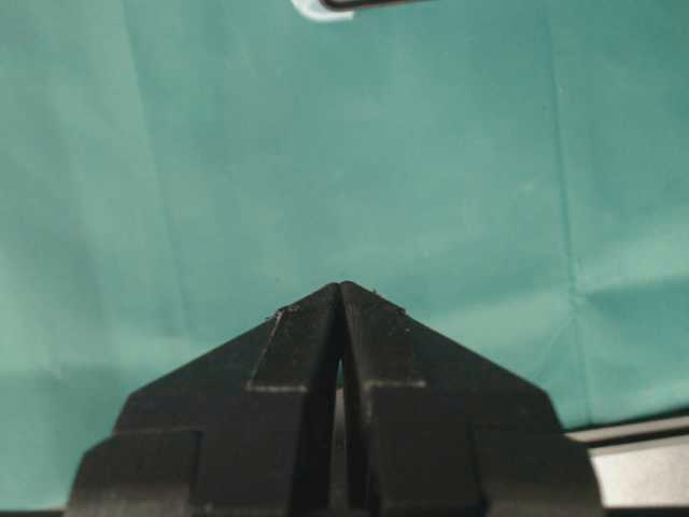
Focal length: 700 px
Input: How far from the camera would you say the spot at pixel <303, 276> is? Use a full sentence.
Output: The range from the camera to the spot at pixel <303, 276> is 16.8 in.
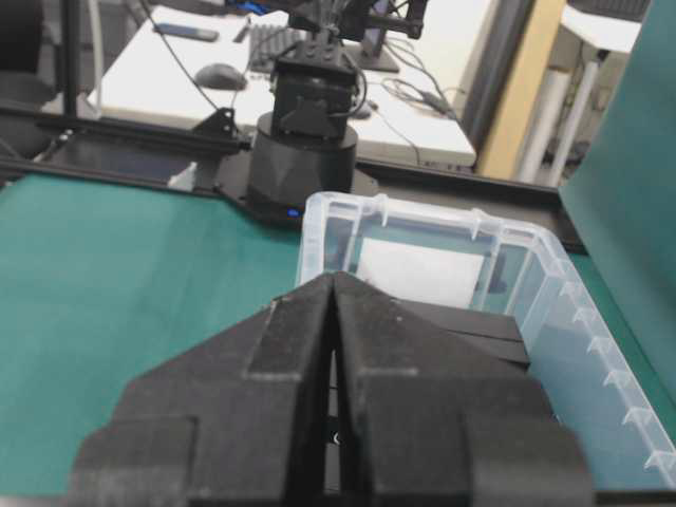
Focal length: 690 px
Input: How far from the camera would you say the spot at pixel <30, 362> is? Use a full sentence.
Output: The range from the camera to the spot at pixel <30, 362> is 20.7 in.
